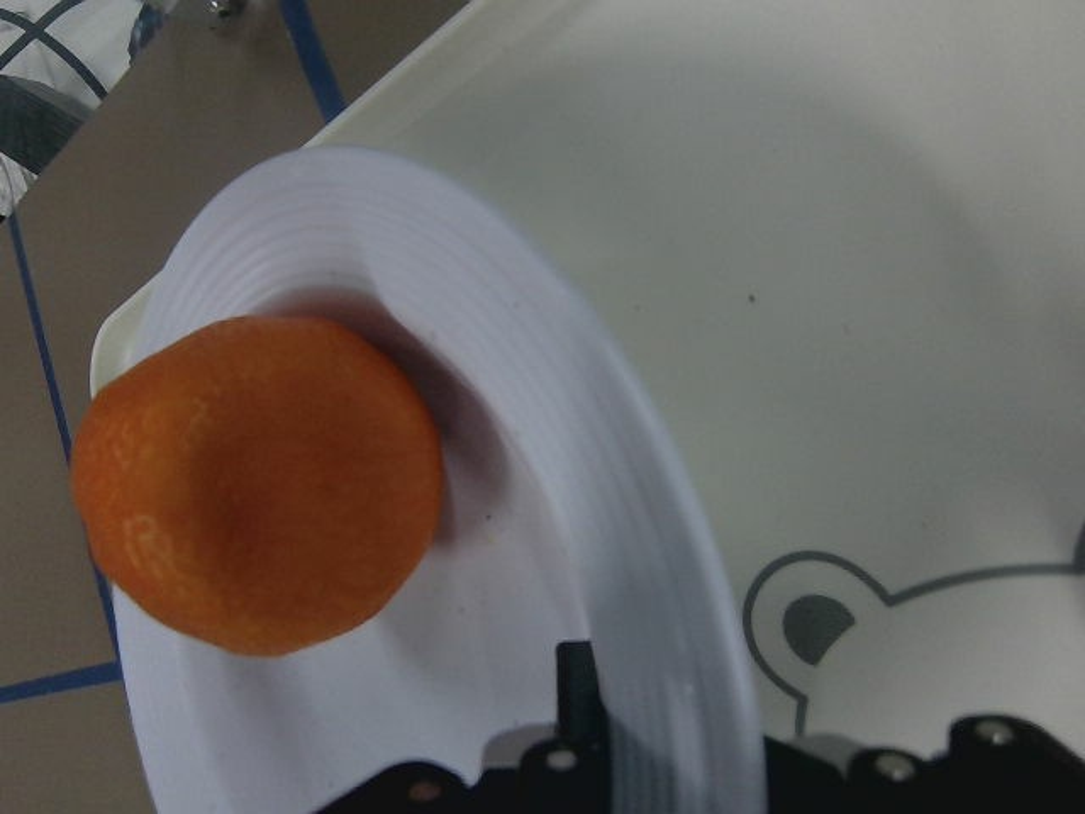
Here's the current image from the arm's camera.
**Question:** If the camera pans steadily, which direction, left or right, makes the orange at (258, 467) drop out of view soonest?
**Answer:** right

**Question:** Cropping away the half of the image with the orange at (258, 467), which half would be kept, left or right?
**Answer:** right

